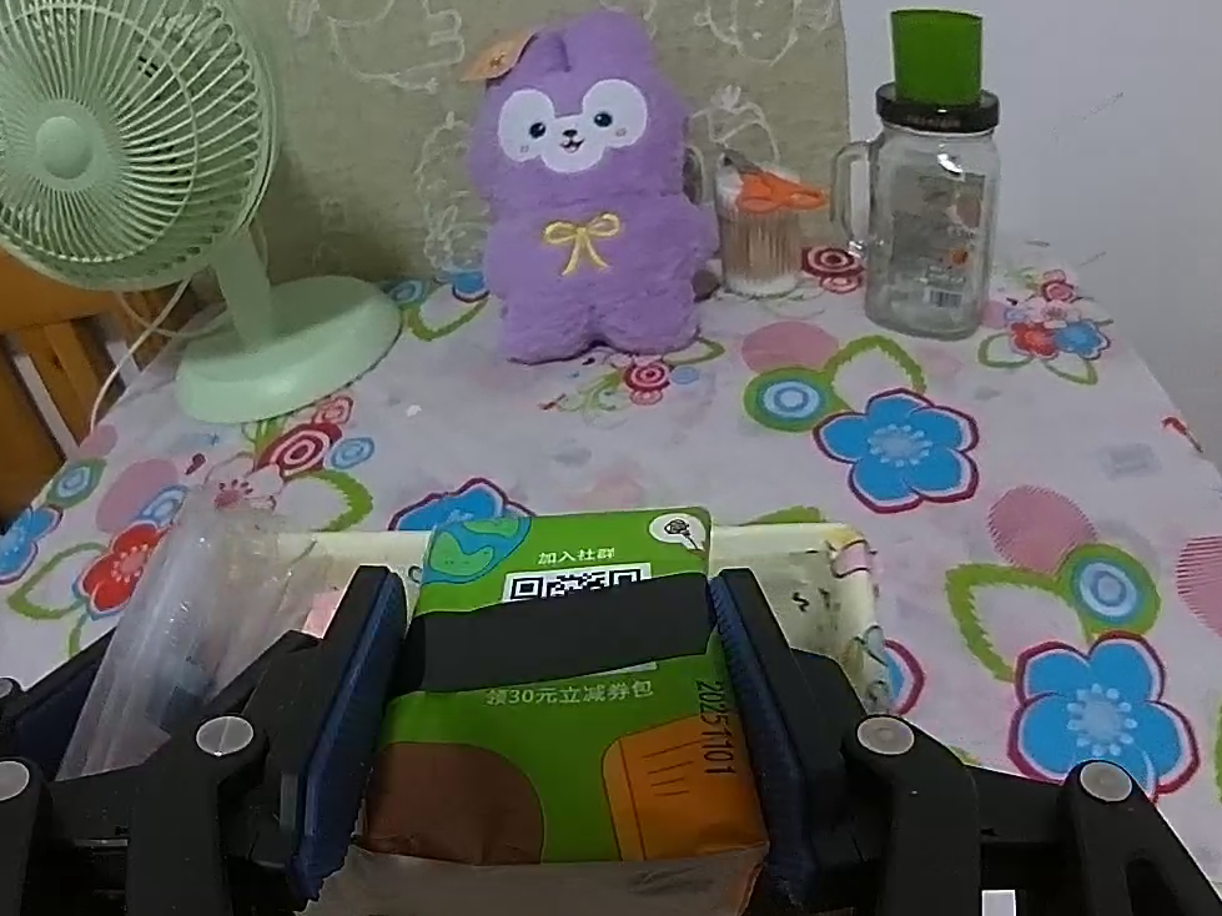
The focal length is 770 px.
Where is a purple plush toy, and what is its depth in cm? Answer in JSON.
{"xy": [597, 245], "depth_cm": 43.3}
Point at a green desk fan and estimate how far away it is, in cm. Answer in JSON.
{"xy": [105, 92], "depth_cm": 31.5}
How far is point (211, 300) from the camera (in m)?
0.64
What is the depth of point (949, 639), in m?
0.26
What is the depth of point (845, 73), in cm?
47.6
